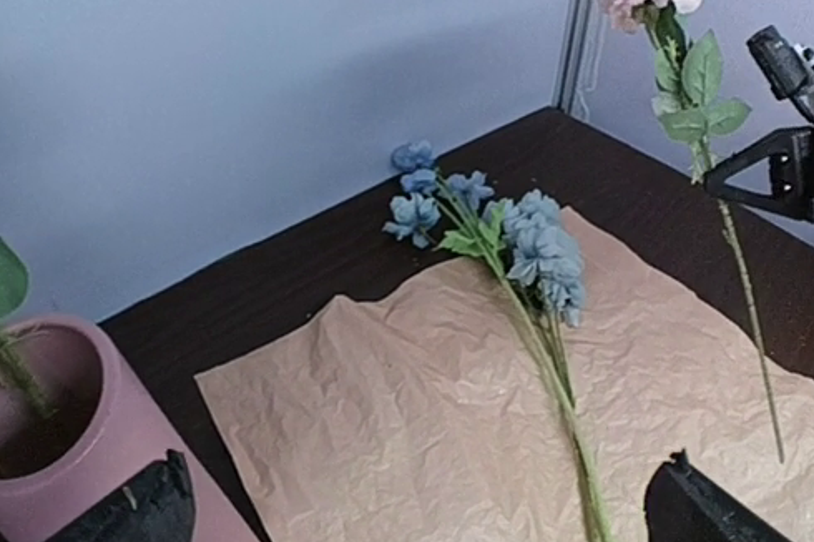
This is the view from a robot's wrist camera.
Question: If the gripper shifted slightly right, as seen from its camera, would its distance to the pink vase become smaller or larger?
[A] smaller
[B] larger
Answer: [B]

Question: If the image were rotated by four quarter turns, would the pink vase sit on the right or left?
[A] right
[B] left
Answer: [B]

